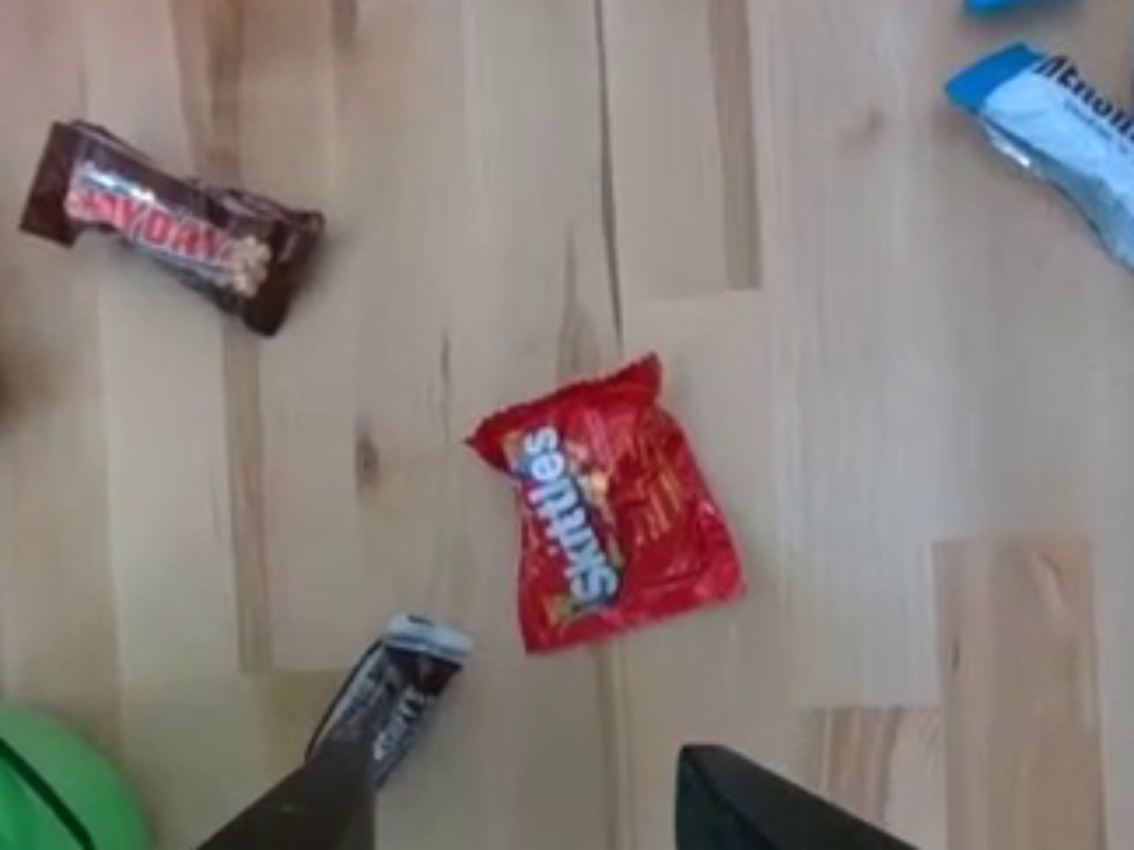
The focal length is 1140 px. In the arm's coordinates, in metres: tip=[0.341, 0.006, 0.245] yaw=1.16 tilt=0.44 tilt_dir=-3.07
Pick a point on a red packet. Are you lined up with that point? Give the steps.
Red packet: pixel (600, 505)
Spot straight below the gripper: (634, 686)
Error right in the image ≈ -0.008 m
Error up in the image ≈ 0.054 m
Image right, in the arm's axes = (cos(yaw), sin(yaw)) = (cos(1.16), sin(1.16)) = (0.399, 0.917)
Image up, in the arm's axes = (-sin(yaw), cos(yaw)) = (-0.917, 0.399)
Move = error right · image right + error up · image up = -0.008 · (0.399, 0.917) + 0.054 · (-0.917, 0.399) = (-0.053, 0.014) m
New position = tip + move = (0.341, 0.006) + (-0.053, 0.014) = (0.288, 0.020) m
Distance to move = √((-0.053)² + 0.014²) = 0.055 m
Lined up (within 0.02 m)? 0.055 ≥ 0.02, so no
